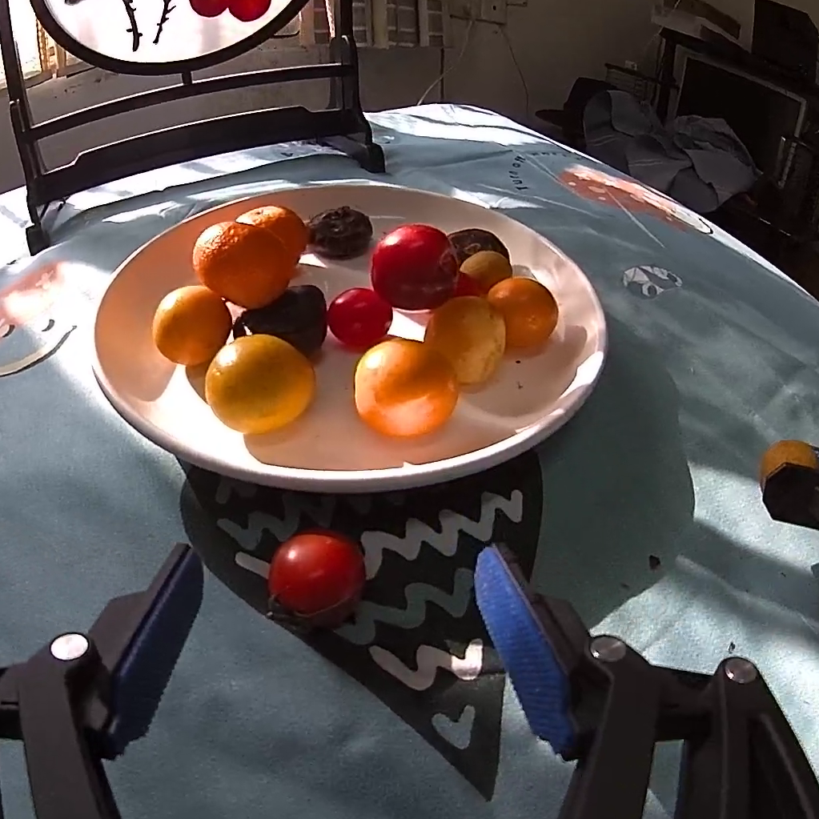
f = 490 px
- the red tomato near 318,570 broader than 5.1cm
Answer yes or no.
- No
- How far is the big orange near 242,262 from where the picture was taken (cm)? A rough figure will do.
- Approx. 20cm
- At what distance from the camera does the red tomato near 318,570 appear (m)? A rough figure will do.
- Approx. 0.14m
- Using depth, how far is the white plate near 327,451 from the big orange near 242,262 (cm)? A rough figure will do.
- Approx. 9cm
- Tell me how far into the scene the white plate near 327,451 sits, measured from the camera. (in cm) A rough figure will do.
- Approx. 19cm
